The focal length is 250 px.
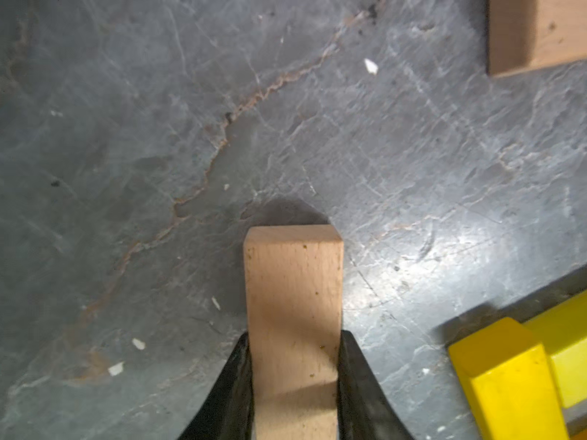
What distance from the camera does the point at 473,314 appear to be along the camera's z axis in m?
0.101

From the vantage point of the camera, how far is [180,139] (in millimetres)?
75

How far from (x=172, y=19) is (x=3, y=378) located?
0.433ft

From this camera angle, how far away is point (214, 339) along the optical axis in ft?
0.314

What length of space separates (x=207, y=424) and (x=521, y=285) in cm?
12.1

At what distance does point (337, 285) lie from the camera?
7.6cm

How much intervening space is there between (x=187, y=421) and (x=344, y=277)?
0.087 meters

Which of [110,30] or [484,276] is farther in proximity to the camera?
[484,276]

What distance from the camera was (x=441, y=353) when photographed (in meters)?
0.105

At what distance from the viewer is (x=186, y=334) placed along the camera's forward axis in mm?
94

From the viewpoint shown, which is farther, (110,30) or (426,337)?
(426,337)

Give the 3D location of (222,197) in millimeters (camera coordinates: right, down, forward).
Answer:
(-23, -7, 81)

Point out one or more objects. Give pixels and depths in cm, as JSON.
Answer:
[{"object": "tan block", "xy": [292, 290], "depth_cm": 7.5}]

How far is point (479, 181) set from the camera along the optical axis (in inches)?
3.40

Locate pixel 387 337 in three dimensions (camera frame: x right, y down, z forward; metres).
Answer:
(0.038, 0.044, 0.101)

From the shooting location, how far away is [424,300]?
3.84 inches

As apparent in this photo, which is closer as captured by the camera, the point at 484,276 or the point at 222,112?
the point at 222,112

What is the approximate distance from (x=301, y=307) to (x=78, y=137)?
0.270 feet
